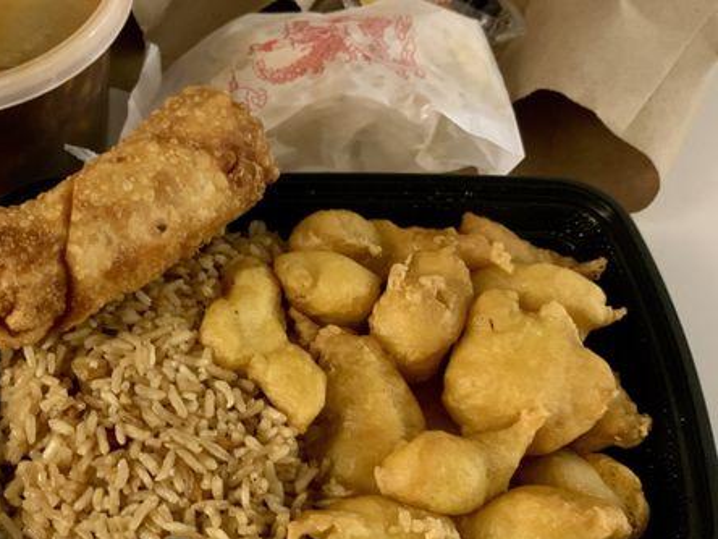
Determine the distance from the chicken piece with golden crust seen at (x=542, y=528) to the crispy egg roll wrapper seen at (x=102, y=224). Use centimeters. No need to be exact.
Around 15cm.
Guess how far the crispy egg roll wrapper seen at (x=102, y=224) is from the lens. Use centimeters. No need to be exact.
Around 42cm.
